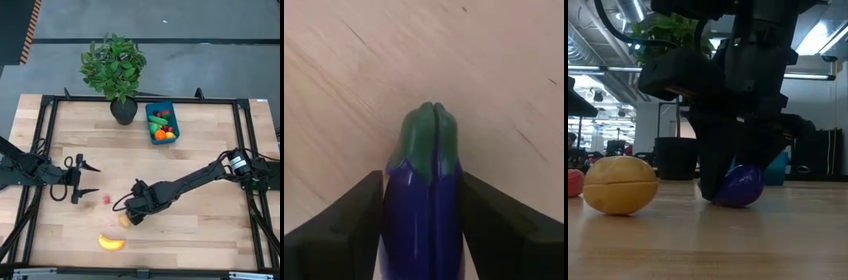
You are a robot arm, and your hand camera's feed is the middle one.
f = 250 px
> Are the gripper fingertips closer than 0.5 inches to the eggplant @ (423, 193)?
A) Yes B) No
B
